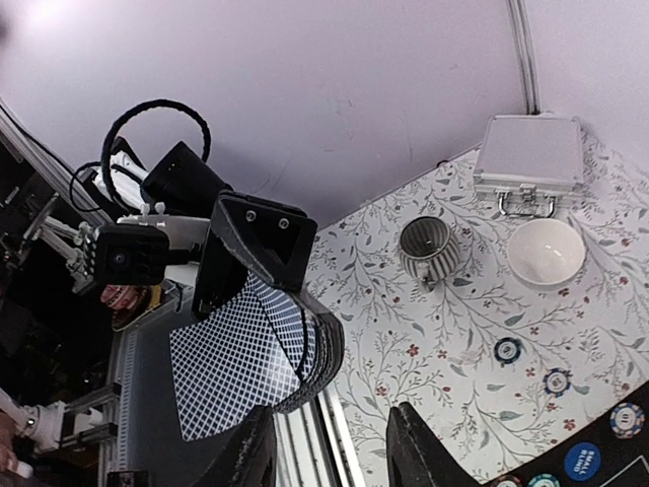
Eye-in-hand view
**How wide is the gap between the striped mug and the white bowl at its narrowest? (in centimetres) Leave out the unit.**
7.9

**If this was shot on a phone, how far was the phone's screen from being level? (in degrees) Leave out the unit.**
49

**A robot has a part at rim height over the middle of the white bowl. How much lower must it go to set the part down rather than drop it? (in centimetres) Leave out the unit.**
5.2

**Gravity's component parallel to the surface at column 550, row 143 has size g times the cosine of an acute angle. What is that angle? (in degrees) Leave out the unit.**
90

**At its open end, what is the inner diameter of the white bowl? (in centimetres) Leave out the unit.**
10.6

